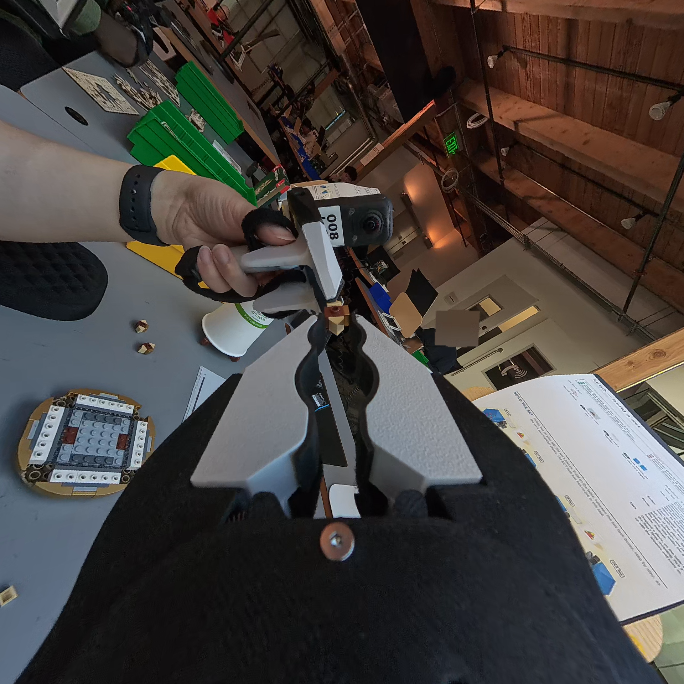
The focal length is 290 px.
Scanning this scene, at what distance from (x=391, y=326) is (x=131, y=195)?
214.6 cm

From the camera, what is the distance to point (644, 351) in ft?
7.038

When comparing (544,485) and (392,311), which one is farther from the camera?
(392,311)

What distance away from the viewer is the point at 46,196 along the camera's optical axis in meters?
0.220

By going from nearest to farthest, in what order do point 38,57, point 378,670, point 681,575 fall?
point 378,670 → point 681,575 → point 38,57

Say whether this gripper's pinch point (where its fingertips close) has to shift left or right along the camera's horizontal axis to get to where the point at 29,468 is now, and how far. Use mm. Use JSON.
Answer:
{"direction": "left", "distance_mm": 245}

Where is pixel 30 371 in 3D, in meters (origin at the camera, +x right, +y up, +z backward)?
(-0.290, -0.027, -0.268)

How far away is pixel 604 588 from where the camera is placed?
32.9 cm

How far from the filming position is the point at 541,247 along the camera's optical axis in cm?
473.7

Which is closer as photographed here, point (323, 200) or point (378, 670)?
point (378, 670)

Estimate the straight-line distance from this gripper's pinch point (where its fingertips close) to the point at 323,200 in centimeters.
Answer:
18.0

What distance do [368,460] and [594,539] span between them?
0.469m

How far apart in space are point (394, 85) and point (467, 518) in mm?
5884

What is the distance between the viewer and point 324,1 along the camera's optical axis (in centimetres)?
478.7

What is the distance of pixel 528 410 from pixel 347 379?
94.10 inches

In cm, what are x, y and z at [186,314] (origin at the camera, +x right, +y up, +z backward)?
(-25.9, 4.7, -47.8)

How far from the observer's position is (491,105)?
4048mm

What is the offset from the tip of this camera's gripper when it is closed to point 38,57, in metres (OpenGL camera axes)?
(-0.779, 0.720, -0.585)

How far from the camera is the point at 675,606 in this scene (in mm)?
309

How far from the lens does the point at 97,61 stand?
29.43 inches

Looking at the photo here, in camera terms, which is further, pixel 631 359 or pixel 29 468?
pixel 631 359

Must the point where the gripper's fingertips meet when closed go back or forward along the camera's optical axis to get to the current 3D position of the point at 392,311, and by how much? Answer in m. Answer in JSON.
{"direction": "forward", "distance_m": 2.300}

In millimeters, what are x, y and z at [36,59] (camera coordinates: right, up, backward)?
(-781, 723, -734)

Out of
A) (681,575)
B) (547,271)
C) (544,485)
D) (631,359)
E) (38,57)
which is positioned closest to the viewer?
(544,485)

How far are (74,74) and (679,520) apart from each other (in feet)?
4.319

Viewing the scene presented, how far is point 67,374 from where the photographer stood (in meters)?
0.291

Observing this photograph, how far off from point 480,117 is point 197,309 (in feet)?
18.520
